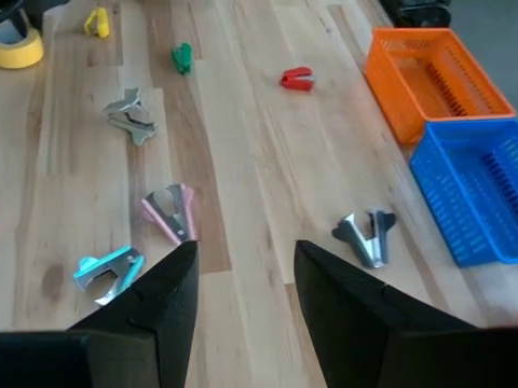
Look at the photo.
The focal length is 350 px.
Prompt: To drag a cursor across this photo from the yellow tape roll to the pink staple remover, which way would you move the mouse, left or right?
Response: right

Prompt: A person faces the camera. To push the pink staple remover toward the yellow tape roll, which way should they slide it, their left or right?
Response: right

Prompt: If you crop this photo from the bottom edge upward, is the pink staple remover the last of the two to be cut away, compared with the yellow tape roll?
Response: no

